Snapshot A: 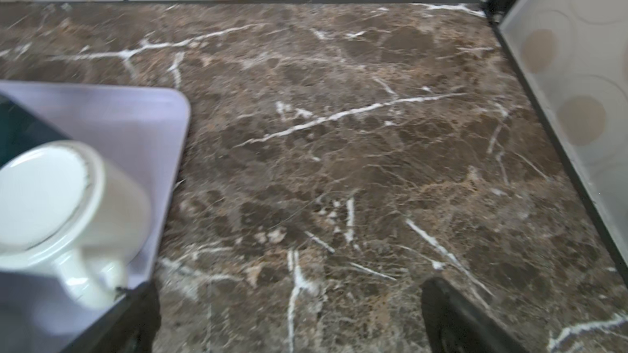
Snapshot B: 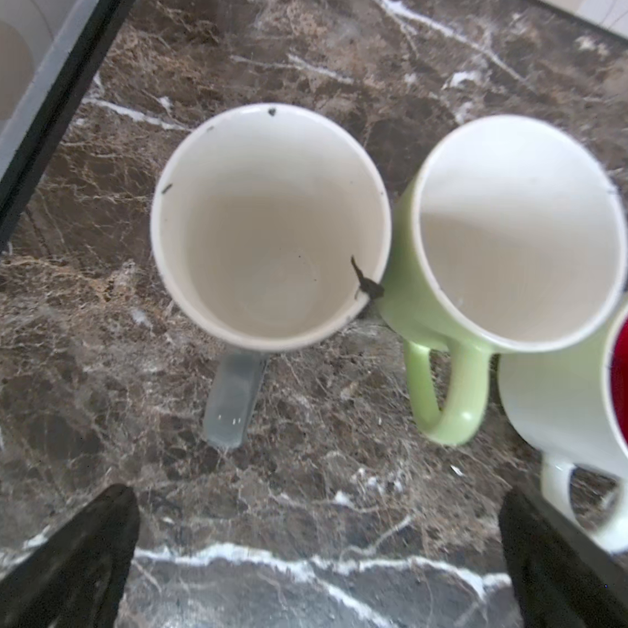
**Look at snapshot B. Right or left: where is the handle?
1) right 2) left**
1) right

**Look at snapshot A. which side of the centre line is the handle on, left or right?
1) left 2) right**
1) left

